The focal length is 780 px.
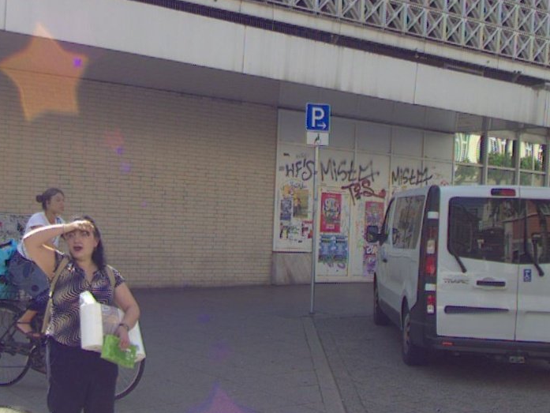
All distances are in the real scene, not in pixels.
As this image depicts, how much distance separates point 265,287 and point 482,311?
873cm

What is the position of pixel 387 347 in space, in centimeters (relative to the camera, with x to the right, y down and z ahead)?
(130, 161, 940)

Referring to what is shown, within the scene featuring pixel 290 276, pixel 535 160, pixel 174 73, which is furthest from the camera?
pixel 535 160

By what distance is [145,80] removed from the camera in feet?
48.1

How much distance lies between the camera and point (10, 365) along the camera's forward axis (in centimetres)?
666

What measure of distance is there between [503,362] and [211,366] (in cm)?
337

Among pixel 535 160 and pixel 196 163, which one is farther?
pixel 535 160

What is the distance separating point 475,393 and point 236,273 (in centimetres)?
900

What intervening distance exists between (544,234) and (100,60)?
8804mm

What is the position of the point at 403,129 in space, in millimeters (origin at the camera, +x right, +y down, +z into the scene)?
(2983, -1731, 19177)

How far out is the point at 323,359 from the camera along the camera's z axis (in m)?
8.50

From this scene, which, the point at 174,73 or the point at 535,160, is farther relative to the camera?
the point at 535,160

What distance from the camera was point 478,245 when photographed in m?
8.11

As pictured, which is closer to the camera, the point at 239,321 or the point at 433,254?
the point at 433,254

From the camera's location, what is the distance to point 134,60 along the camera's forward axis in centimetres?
1263

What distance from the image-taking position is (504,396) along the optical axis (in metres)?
7.43

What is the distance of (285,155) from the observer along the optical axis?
1686 cm

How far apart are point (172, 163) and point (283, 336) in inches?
247

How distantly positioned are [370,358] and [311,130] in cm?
487

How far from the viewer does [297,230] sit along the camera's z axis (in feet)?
56.2

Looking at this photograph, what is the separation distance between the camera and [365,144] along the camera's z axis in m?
18.4

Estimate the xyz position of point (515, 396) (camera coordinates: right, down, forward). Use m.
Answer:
(2.20, 1.69, 7.56)

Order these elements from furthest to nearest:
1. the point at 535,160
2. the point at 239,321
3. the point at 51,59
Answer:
the point at 535,160 → the point at 51,59 → the point at 239,321
